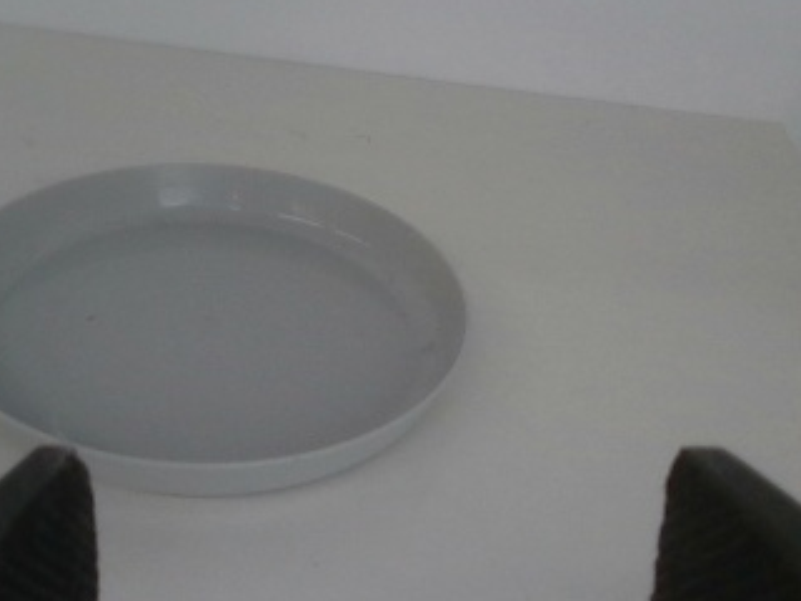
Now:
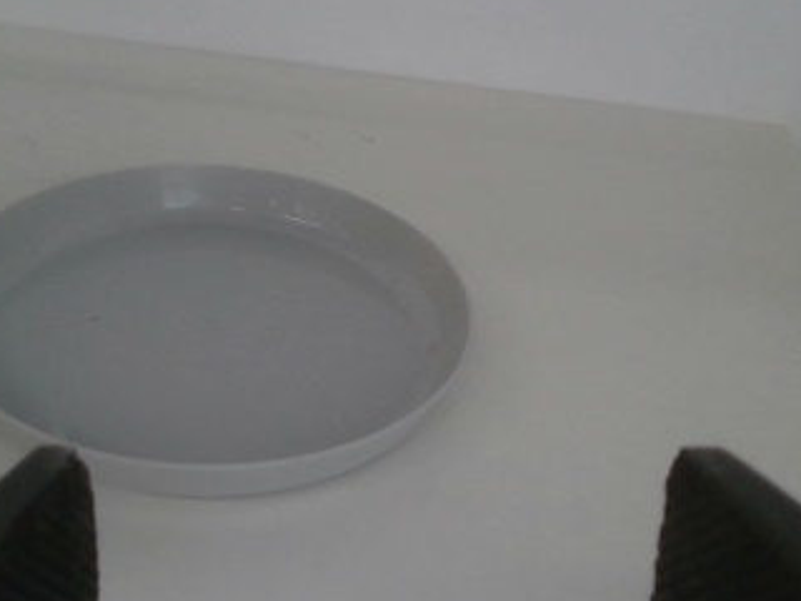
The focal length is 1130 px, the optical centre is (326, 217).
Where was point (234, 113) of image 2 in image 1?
[231, 112]
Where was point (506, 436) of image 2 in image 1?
[505, 435]
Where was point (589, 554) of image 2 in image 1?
[588, 553]
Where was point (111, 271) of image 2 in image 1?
[108, 270]
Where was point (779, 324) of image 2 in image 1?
[777, 322]
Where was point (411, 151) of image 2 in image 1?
[409, 150]
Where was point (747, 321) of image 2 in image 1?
[745, 320]
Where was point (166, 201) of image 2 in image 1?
[163, 200]
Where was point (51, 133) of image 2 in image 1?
[47, 132]
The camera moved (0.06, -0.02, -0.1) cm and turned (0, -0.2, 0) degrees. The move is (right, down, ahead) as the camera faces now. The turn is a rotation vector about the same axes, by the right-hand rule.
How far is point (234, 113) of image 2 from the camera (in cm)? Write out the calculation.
Same point in image 1: (231, 112)
Lens distortion: small
Without the rotation = (231, 112) rotated by (0, 0.2, 0) degrees = (235, 112)
Shift in x = 235 − 234 = 1 px, too small to triangulate
Estimated depth ≈ 57.7 cm
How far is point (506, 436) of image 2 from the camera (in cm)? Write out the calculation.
Same point in image 1: (505, 435)
Lens distortion: small
Without the rotation = (505, 435) rotated by (0, 0.2, 0) degrees = (509, 435)
Shift in x = 509 − 506 = 3 px, too small to triangulate
Estimated depth ≈ 38.1 cm
